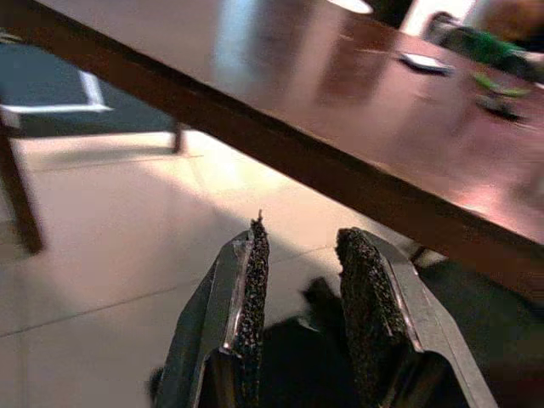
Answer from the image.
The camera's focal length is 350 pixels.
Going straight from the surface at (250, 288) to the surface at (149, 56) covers 28.9 cm.
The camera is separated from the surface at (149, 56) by 30.1 cm.
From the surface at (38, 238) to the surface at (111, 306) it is 25.9 cm.
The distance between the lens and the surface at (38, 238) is 84.0 cm.
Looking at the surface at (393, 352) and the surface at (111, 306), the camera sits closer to the surface at (393, 352).
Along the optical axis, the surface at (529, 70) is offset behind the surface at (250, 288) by 79.9 cm.
